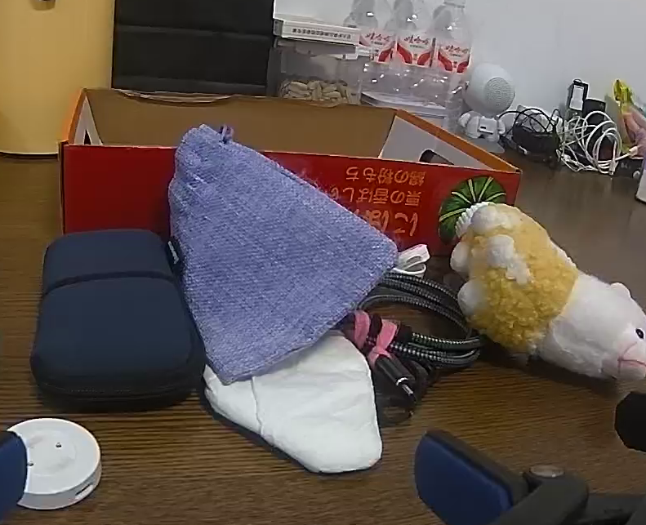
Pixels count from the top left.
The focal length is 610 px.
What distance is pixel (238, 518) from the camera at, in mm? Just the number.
196
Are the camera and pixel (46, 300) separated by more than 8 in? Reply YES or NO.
YES.
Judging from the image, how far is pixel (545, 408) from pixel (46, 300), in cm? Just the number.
25
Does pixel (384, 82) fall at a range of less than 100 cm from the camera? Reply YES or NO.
YES.
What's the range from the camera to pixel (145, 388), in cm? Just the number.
23
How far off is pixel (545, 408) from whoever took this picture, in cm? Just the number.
29
